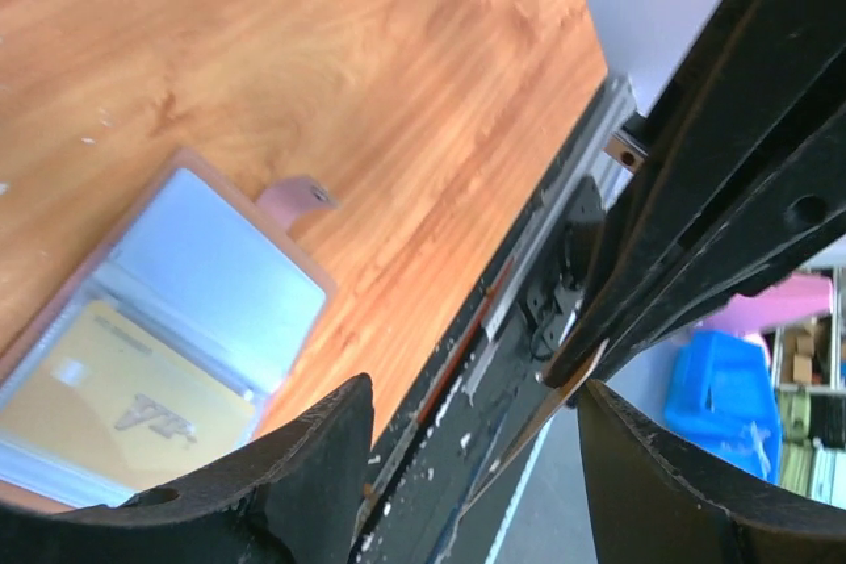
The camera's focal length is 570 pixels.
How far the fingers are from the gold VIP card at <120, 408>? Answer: 15.6 centimetres.
